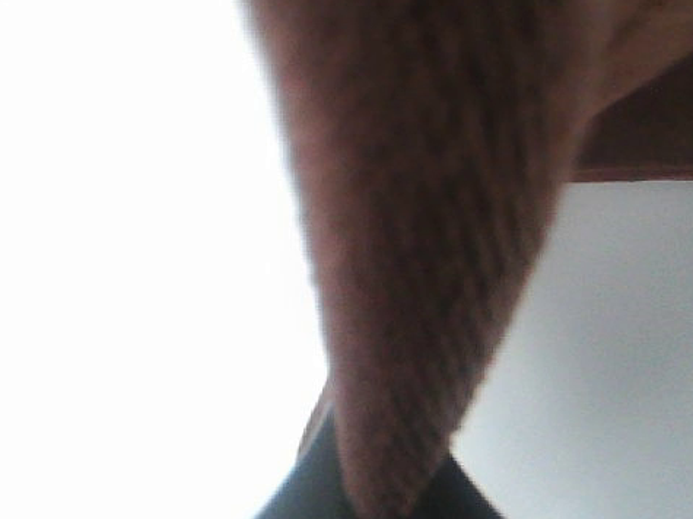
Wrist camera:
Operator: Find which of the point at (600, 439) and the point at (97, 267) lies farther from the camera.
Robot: Depth comparison of the point at (600, 439) and the point at (97, 267): the farther is the point at (97, 267).
